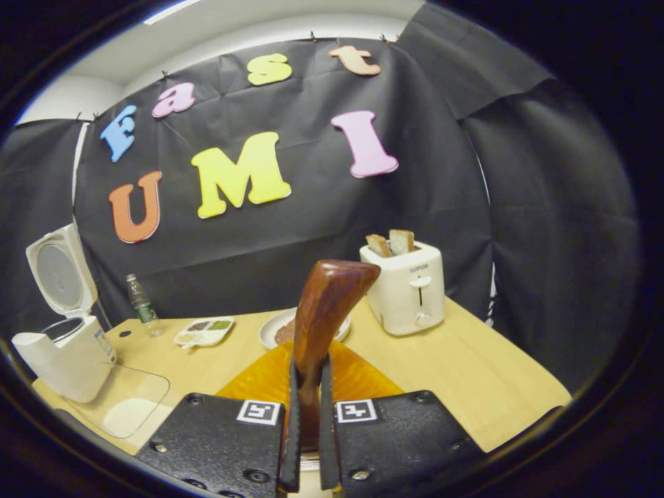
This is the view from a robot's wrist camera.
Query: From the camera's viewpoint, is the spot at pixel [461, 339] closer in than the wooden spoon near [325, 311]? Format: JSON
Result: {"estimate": false}
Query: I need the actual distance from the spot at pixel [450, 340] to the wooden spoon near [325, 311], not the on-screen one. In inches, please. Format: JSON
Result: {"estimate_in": 14}
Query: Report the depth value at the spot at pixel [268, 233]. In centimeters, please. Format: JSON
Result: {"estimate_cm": 72}
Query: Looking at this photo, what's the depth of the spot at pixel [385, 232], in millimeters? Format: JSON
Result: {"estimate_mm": 733}
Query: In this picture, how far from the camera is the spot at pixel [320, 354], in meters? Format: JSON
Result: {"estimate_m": 0.10}
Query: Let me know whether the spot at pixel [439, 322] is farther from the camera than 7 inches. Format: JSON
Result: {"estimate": true}
